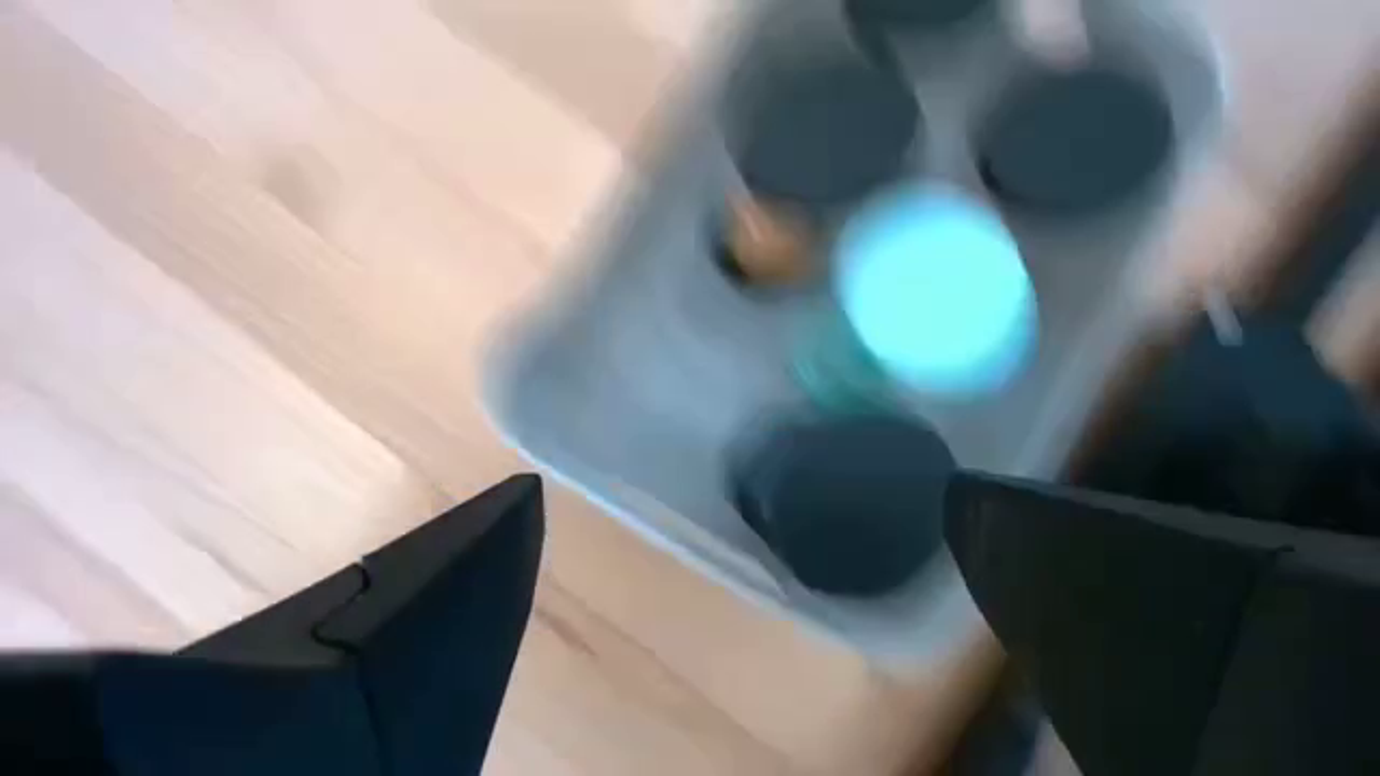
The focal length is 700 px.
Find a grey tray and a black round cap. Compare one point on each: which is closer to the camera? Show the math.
Grey tray: pixel (639, 369), depth ≈ 26.0 cm
Black round cap: pixel (1074, 143), depth ≈ 16.8 cm
Comparison: 16.8 < 26.0
Closer to the camera: black round cap
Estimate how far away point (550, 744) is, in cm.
25.1
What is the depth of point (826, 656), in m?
0.256
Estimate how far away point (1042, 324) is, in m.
0.264
